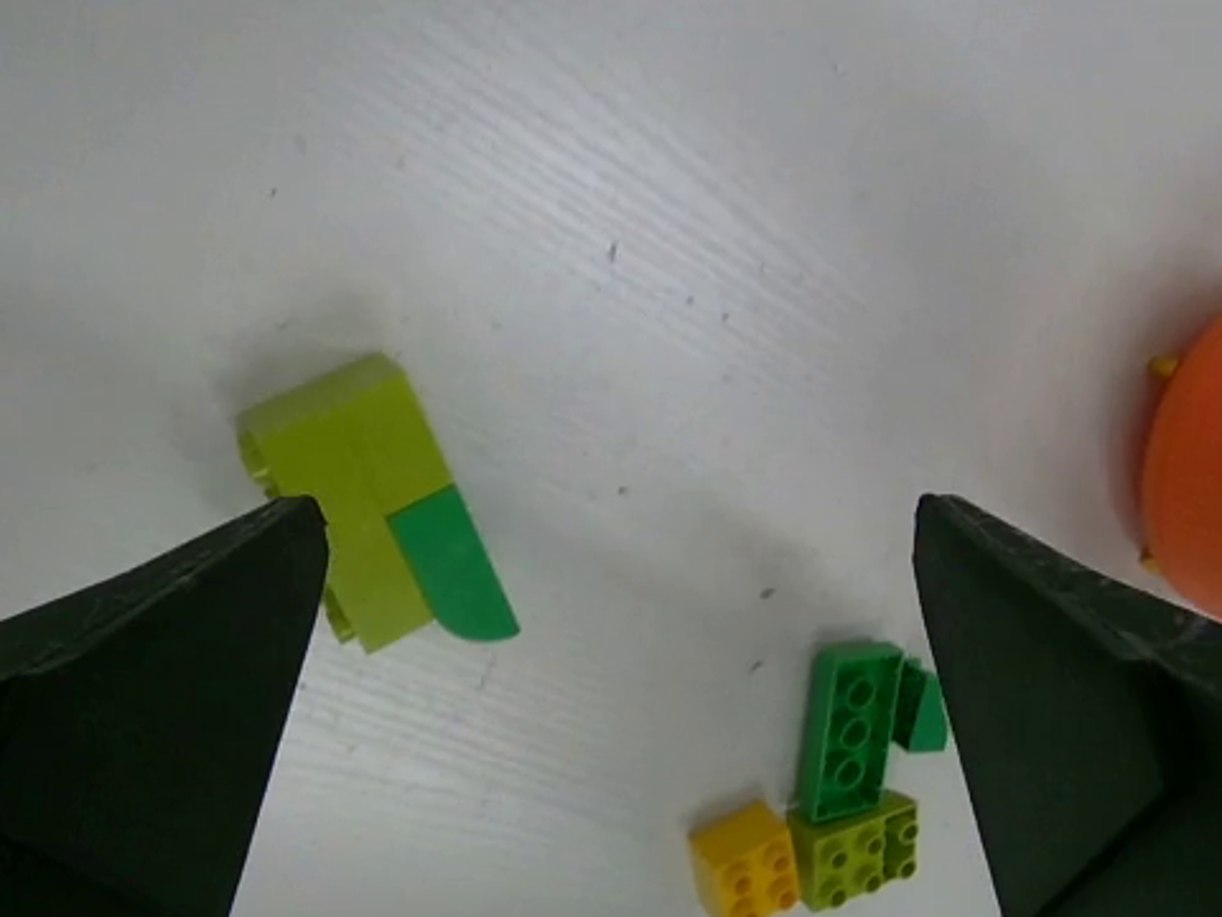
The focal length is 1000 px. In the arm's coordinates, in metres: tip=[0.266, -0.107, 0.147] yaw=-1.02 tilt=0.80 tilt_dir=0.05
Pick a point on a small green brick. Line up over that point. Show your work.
Small green brick: at (856, 673)
Going straight down, the gripper lands at: (403, 377)
Error right in the picture ≈ 0.154 m
Error up in the picture ≈ -0.120 m
Picture right, in the arm's axes = (cos(yaw), sin(yaw)) = (cos(-1.02), sin(-1.02)) = (0.523, -0.852)
Picture up, in the arm's axes = (-sin(yaw), cos(yaw)) = (0.852, 0.523)
Move = error right × picture right + error up × picture up = 0.154 × (0.523, -0.852) + (-0.120) × (0.852, 0.523) = (-0.022, -0.194) m
Target = tip + move = (0.266, -0.107) + (-0.022, -0.194) = (0.244, -0.301) m
Distance to move = √((-0.022)² + (-0.194)²) = 0.195 m
Lined up before moving (within 0.02 m)? 0.195 ≥ 0.02, so no
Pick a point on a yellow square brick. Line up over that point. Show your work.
Yellow square brick: at (742, 854)
Going straight down, the gripper lands at: (403, 377)
Error right in the picture ≈ 0.103 m
Error up in the picture ≈ -0.174 m
Picture right, in the arm's axes = (cos(yaw), sin(yaw)) = (cos(-1.02), sin(-1.02)) = (0.523, -0.852)
Picture up, in the arm's axes = (-sin(yaw), cos(yaw)) = (0.852, 0.523)
Move = error right × picture right + error up × picture up = 0.103 × (0.523, -0.852) + (-0.174) × (0.852, 0.523) = (-0.094, -0.179) m
Target = tip + move = (0.266, -0.107) + (-0.094, -0.179) = (0.172, -0.286) m
Distance to move = √((-0.094)² + (-0.179)²) = 0.202 m
Lined up before moving (within 0.02 m)? 0.202 ≥ 0.02, so no
